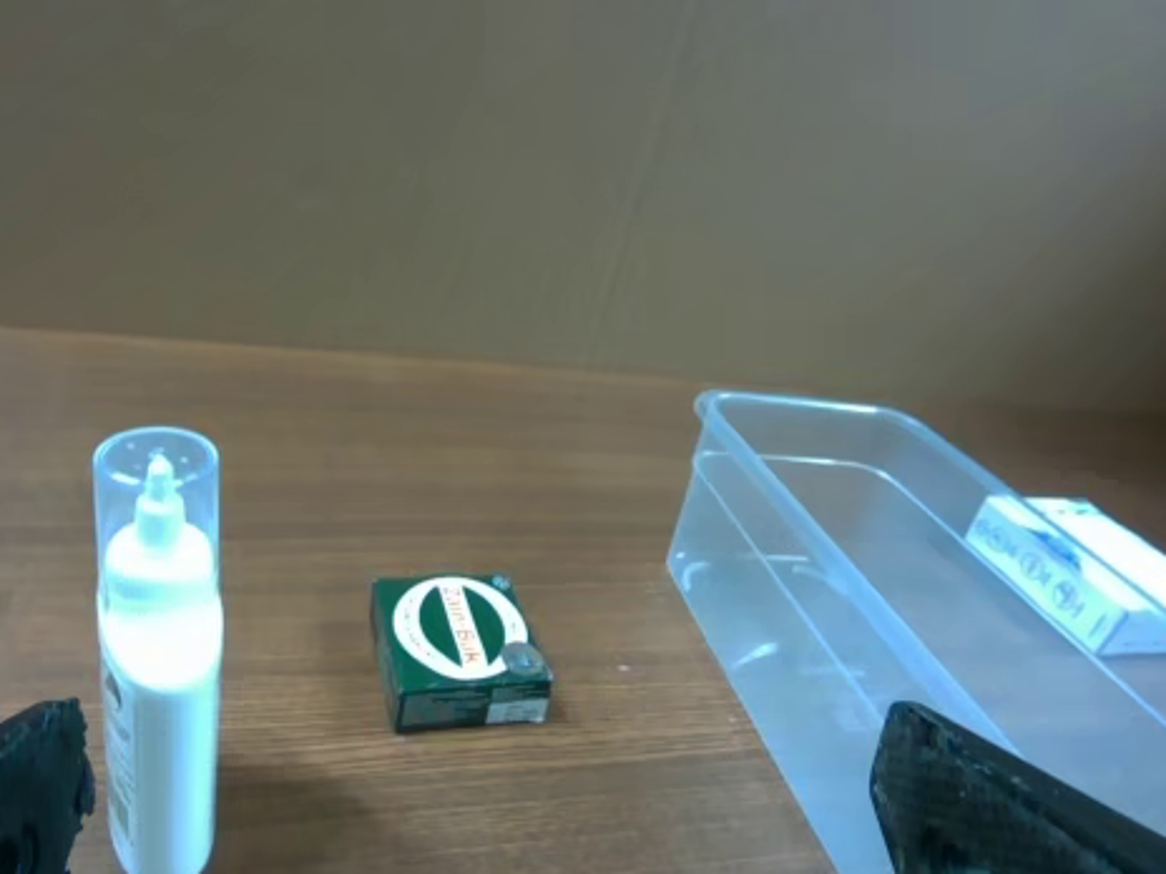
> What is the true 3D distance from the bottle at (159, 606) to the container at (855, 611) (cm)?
22.3 centimeters.
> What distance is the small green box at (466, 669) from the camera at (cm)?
31.8 centimeters.
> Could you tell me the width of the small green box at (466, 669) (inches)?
2.5 inches.
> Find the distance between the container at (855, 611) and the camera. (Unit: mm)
280 millimeters.
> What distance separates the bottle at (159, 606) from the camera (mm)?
201 millimeters.
